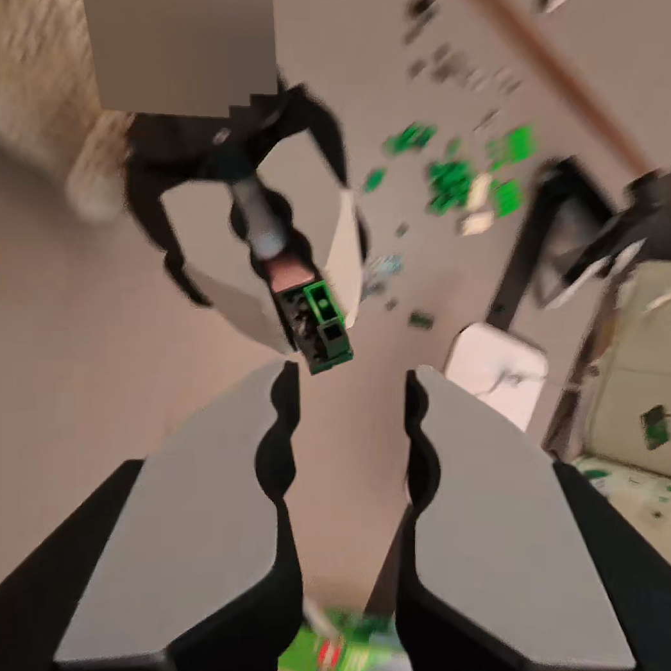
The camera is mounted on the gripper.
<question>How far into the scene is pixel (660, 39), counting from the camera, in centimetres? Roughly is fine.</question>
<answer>It's roughly 68 centimetres from the lens.</answer>
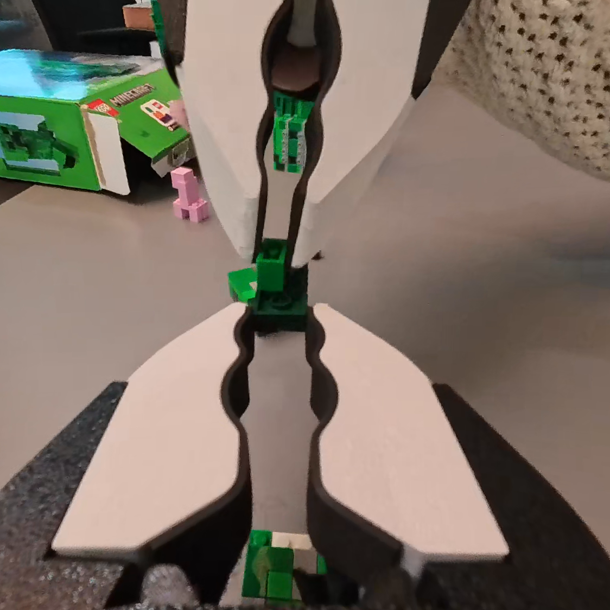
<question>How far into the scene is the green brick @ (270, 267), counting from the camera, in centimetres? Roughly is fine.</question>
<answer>It's roughly 13 centimetres from the lens.</answer>
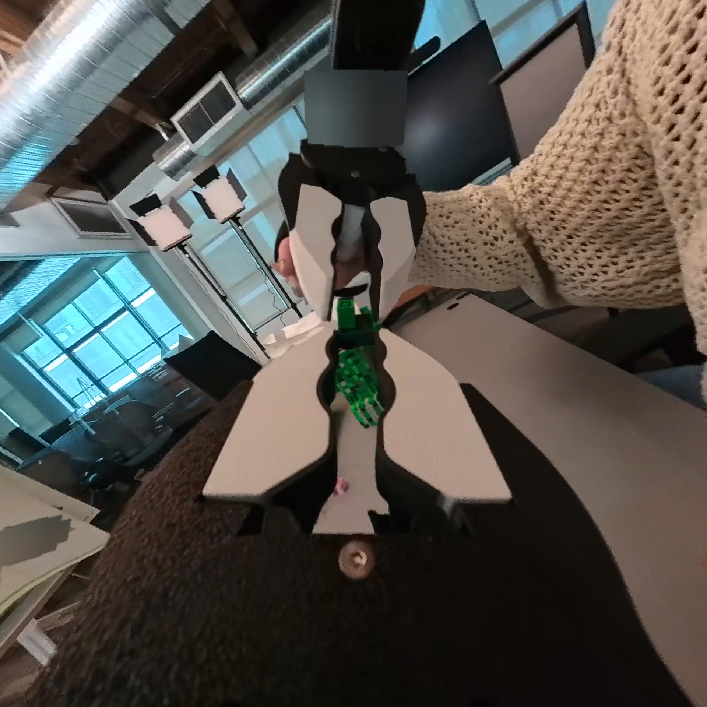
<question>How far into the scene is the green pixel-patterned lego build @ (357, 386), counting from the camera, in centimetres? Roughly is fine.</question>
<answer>It's roughly 52 centimetres from the lens.</answer>
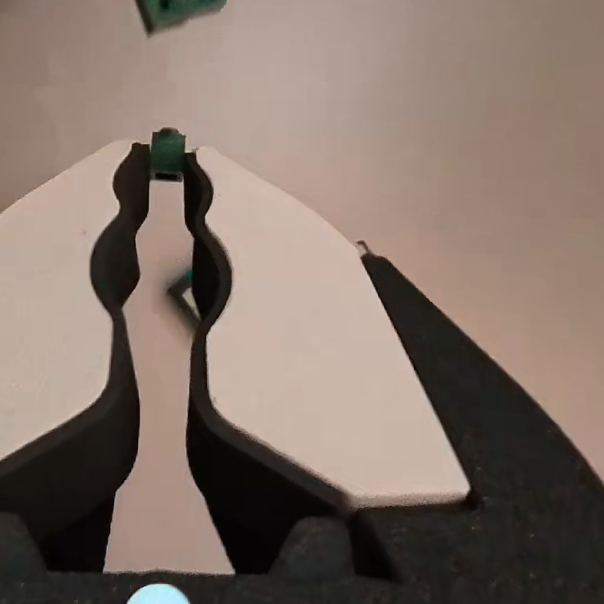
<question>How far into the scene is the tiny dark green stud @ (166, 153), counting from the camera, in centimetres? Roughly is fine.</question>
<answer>It's roughly 14 centimetres from the lens.</answer>
